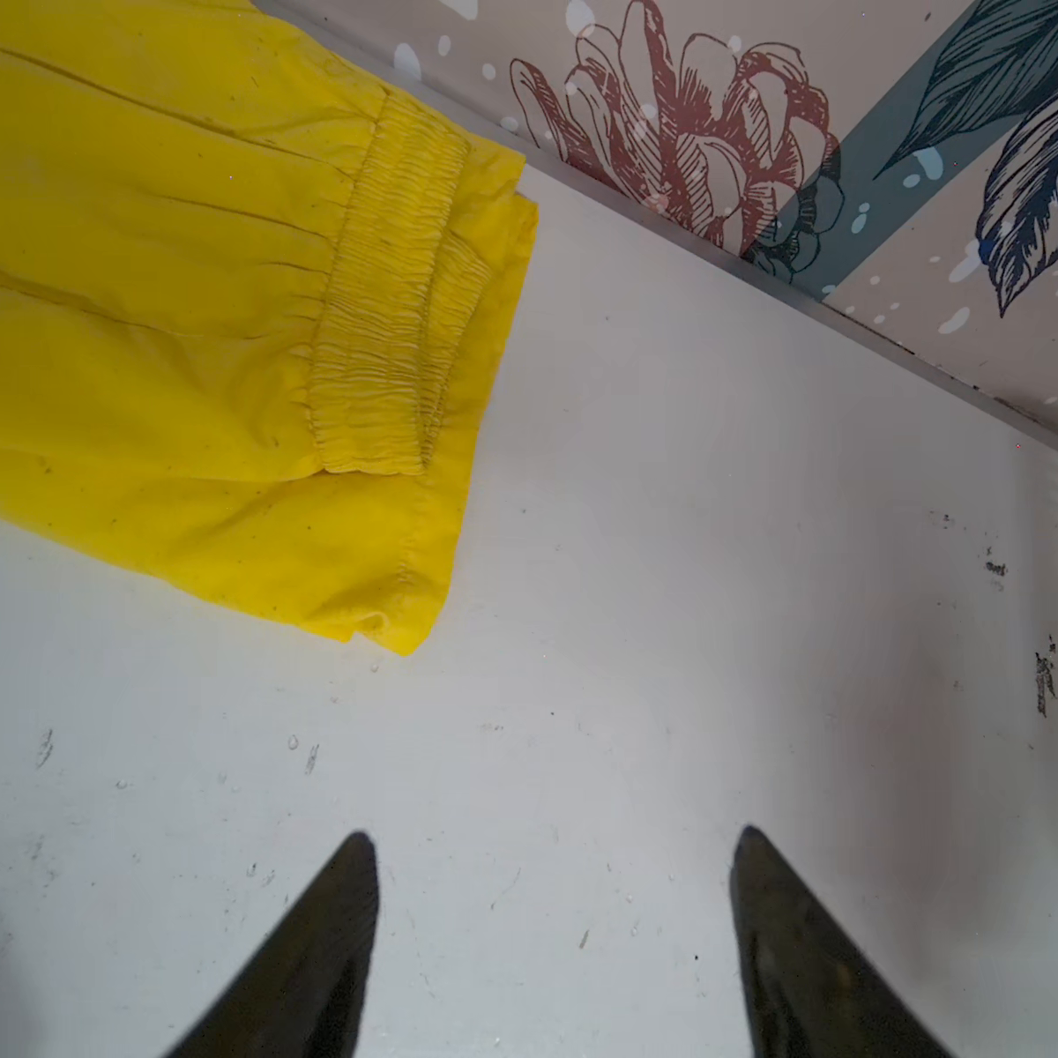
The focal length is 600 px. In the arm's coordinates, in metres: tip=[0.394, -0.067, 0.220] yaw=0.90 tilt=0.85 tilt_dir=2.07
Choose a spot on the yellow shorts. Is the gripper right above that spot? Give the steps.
Yellow shorts: pixel (128, 277)
Spot straight below the gripper: (364, 767)
Gap right in the image: about -0.117 m
Gap up in the image: about 0.188 m
Image right, in the arm's axes = (cos(yaw), sin(yaw)) = (cos(0.90), sin(0.90)) = (0.622, 0.783)
Image up, in the arm's axes = (-sin(yaw), cos(yaw)) = (-0.783, 0.622)
Move = gap right * image right + gap up * image up = -0.117 * (0.622, 0.783) + 0.188 * (-0.783, 0.622) = (-0.220, 0.025) m
Goal = tip + move = (0.394, -0.067) + (-0.220, 0.025) = (0.174, -0.042) m
Length of the move = sqrt((-0.220)^2 + 0.025^2) = 0.221 m
Lined up (within 0.02 m)? 0.221 >= 0.02, so no
